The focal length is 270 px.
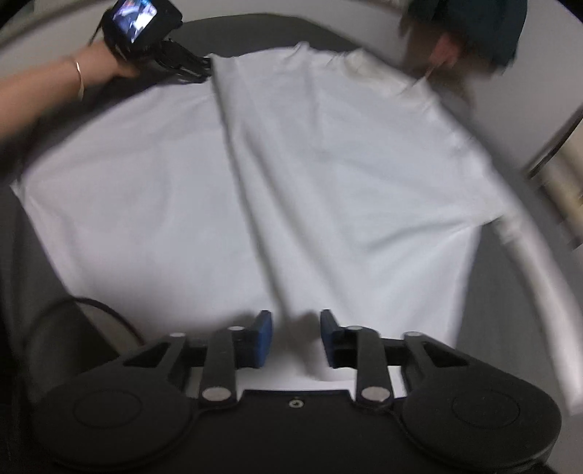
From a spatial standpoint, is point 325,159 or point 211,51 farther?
point 211,51

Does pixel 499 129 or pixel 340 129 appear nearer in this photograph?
pixel 340 129

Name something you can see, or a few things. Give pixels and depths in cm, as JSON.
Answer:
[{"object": "white shirt", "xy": [254, 190], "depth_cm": 23.2}]

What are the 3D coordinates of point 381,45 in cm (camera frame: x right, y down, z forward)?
(44.5, -106.8, 103.9)

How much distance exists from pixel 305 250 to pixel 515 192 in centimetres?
46.7

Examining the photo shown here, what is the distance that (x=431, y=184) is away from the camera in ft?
1.001

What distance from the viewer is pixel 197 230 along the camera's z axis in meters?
0.202

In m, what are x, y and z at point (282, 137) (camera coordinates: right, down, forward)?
(-0.013, -0.127, 0.278)

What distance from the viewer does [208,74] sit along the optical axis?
0.971ft

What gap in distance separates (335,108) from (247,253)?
0.840 feet

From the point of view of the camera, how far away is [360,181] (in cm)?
27.2

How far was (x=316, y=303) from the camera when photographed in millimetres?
196

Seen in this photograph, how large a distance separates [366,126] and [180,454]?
37.9 cm

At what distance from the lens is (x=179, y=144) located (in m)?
0.237

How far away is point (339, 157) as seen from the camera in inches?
11.13

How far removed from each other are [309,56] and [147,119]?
0.328m

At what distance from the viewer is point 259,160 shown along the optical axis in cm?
25.1

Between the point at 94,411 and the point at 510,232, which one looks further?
the point at 510,232
